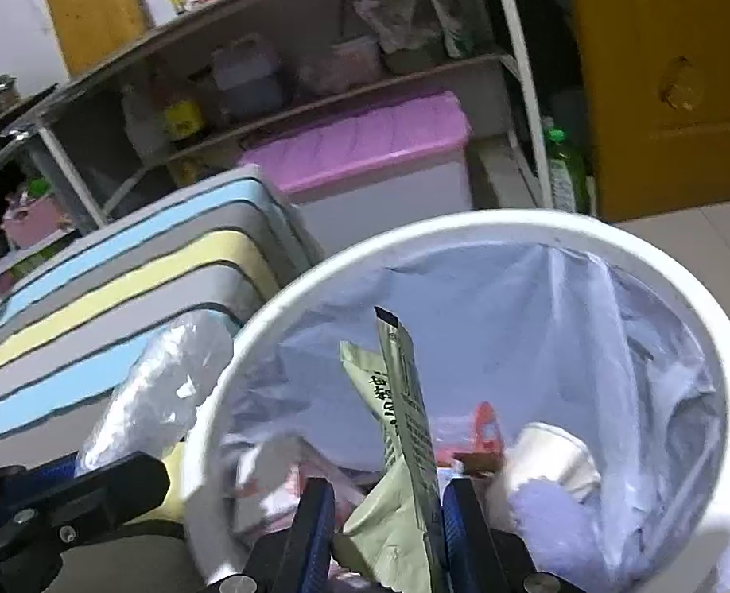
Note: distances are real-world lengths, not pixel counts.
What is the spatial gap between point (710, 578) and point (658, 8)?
3.411ft

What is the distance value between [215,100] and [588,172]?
3.153 ft

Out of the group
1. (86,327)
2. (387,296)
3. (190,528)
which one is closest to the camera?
(190,528)

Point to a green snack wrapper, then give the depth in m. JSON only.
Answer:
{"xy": [404, 443], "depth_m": 0.113}

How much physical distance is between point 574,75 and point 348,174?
0.59m

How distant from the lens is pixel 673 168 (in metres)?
0.94

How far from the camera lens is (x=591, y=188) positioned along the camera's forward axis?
3.448ft

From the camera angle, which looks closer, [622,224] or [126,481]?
[126,481]

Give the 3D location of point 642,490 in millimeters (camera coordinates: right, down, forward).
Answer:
(151, 100, 219)

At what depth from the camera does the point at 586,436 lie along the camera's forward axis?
268 mm

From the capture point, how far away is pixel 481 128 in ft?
4.39

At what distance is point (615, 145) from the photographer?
36.23 inches

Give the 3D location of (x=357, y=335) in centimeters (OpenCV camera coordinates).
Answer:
(-0.5, 2.3, 29.2)

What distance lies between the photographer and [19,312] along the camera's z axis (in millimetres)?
470

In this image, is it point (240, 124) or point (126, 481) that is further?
point (240, 124)

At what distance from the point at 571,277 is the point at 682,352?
0.08 metres

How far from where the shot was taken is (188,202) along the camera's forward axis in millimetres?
472

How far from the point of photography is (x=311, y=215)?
974mm
